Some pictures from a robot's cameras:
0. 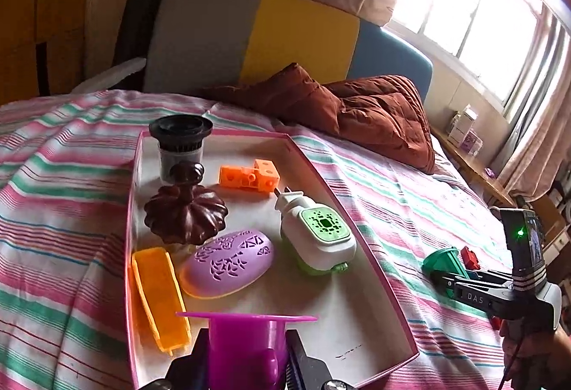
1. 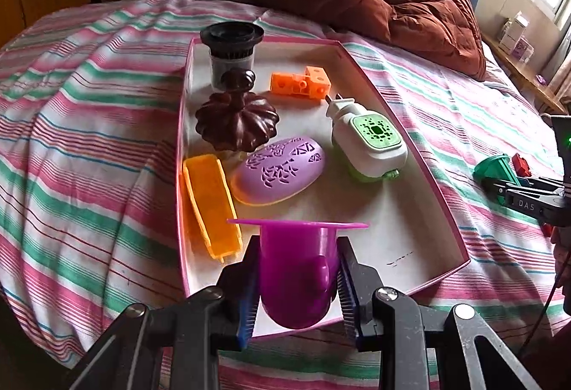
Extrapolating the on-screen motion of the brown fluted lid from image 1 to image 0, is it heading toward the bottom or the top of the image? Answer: the bottom
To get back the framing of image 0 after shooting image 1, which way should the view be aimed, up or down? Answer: up
